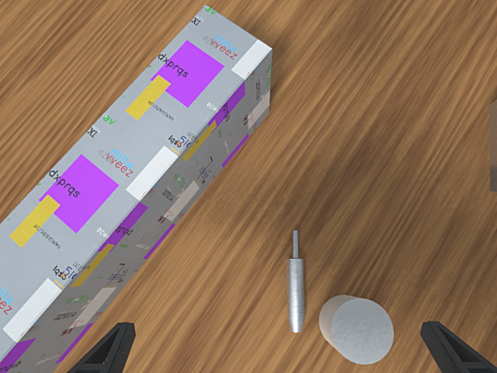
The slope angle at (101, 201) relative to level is 0 deg.
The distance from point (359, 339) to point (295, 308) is 0.042 meters.
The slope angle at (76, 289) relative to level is 90 deg.
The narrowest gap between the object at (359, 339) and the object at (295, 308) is 0.009 meters.
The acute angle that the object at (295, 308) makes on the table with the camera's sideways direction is 89 deg.
